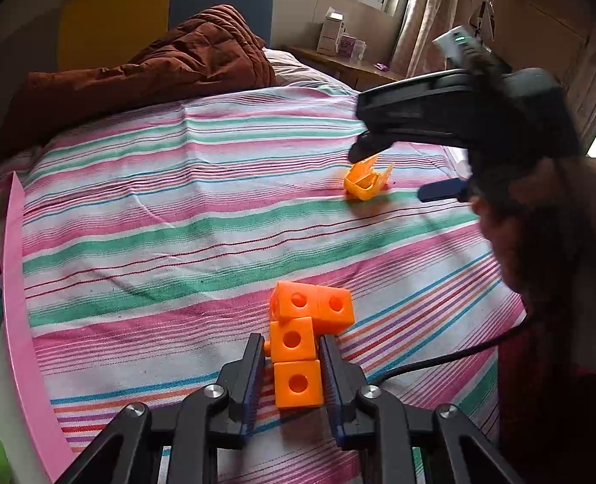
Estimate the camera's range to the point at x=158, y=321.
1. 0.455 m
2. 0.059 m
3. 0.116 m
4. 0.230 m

3. 0.116 m

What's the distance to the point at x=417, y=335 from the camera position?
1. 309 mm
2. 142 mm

2. 142 mm

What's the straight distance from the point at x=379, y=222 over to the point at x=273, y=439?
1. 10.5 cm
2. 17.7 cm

2. 17.7 cm

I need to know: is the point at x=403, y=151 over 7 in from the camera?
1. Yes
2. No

1. Yes

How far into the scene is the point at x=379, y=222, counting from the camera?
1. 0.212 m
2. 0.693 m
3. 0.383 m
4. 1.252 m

1. 0.212 m

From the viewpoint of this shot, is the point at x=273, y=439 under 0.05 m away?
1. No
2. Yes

1. No

